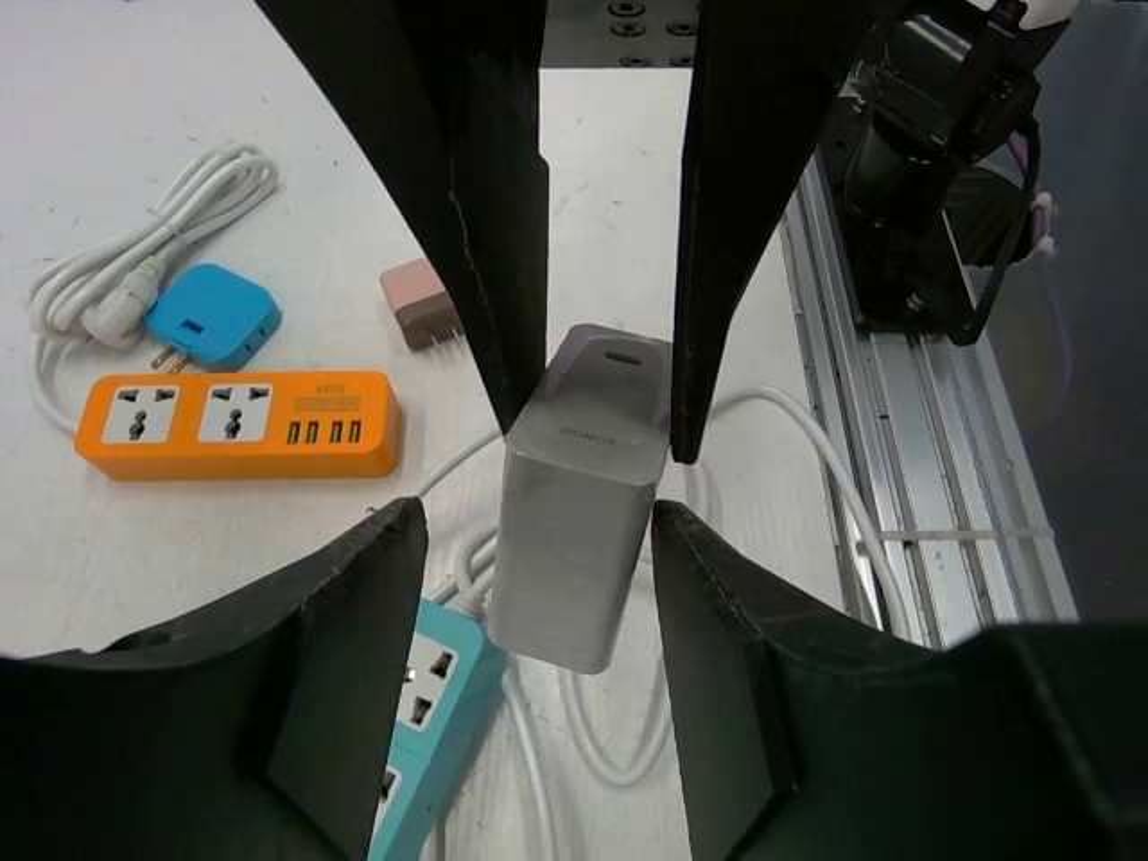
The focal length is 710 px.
### To correct an aim that landed on the white charger when the orange power strip @ (284, 422) was the target, which way in the image should it move, left or right?
left

### If the white charger gets picked up only if it is not closer to the camera than the teal power strip @ (456, 668), does the white charger get picked up?
no

### In a largest-first ranking, would it be wrong to place the white charger ahead of the orange power strip @ (284, 422)?
yes

### Suppose a toss meant for the orange power strip @ (284, 422) hit the white charger instead. Did it go wide to the right or left of the target, as seen by the camera?
right

### Suppose the wrist-camera picture is spun 180 degrees. Of the white charger or the teal power strip @ (456, 668), which ends up closer to the image's top?
the teal power strip

